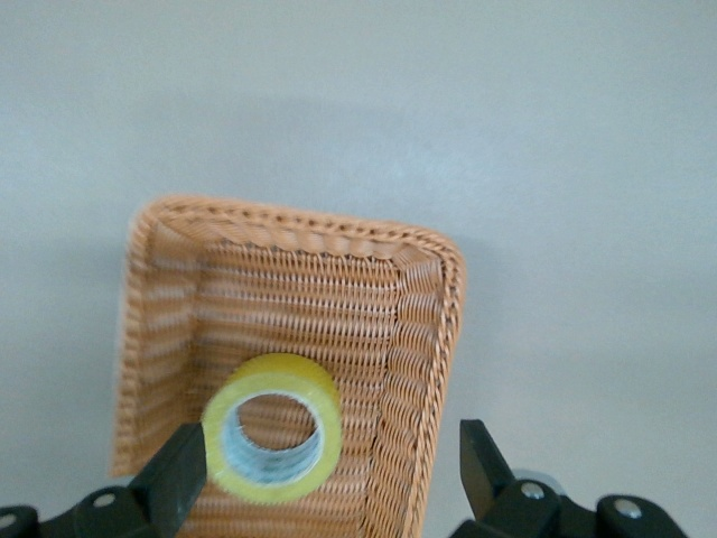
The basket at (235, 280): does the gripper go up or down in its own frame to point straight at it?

up

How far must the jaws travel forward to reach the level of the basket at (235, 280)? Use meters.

0.205 meters

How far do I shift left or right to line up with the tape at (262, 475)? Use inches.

left: 2.6 inches

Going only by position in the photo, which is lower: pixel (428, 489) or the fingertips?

pixel (428, 489)

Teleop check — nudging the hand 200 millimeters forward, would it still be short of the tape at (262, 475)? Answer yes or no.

no

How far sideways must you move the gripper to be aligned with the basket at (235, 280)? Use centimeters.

left: 9.2 centimeters

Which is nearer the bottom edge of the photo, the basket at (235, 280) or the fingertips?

the fingertips

